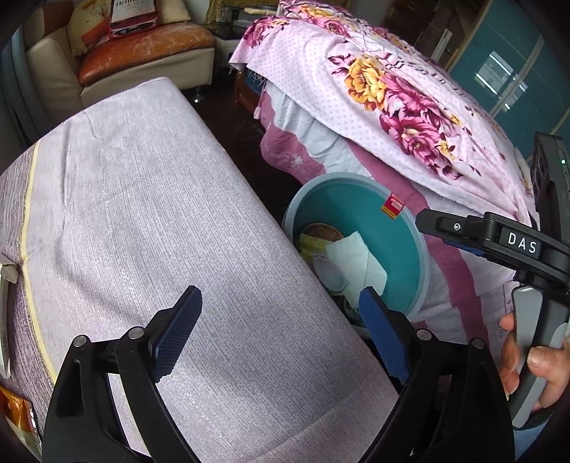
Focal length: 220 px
Input: How much distance separates the camera from the lilac cushioned bench located at (150, 221)? Use inches.
Output: It's about 6.3 inches away.
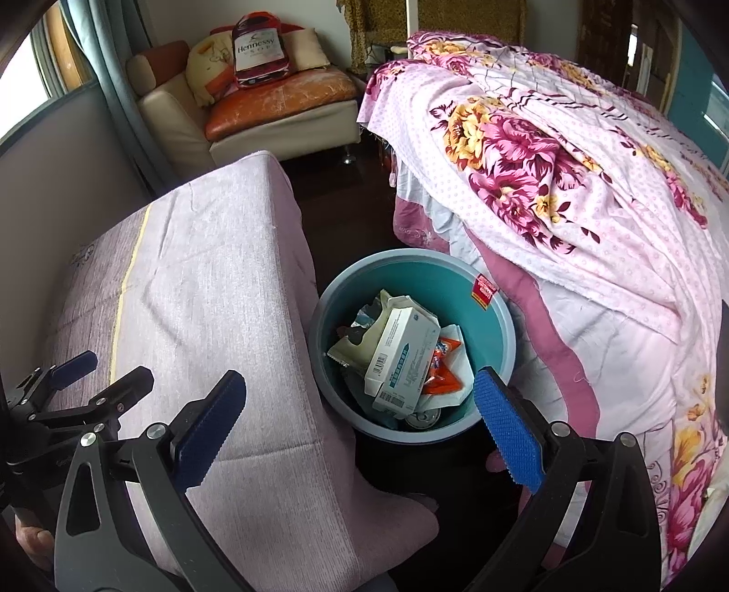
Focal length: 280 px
Input: How much distance separates the camera from the white carton located at (400, 359)? Use inches.
Output: It's about 13.0 inches away.
